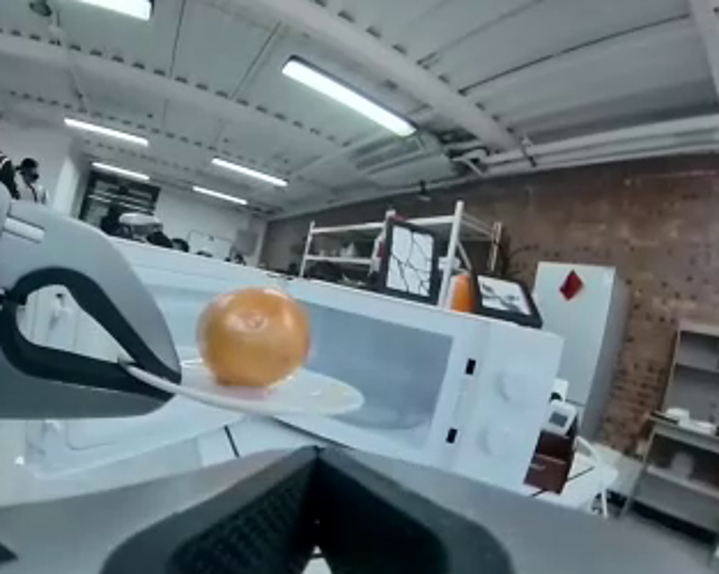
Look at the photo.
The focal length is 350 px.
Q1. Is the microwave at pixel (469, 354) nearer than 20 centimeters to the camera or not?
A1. No.

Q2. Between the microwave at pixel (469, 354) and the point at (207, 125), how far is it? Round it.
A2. 428 centimeters.

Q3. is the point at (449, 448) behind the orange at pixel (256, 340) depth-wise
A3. Yes.

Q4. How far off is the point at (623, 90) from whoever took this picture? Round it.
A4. 194 centimeters.

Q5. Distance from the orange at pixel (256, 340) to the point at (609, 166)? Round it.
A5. 320 centimeters.

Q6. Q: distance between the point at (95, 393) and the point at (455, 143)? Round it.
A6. 357 centimeters.

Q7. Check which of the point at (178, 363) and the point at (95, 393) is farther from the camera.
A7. The point at (178, 363).

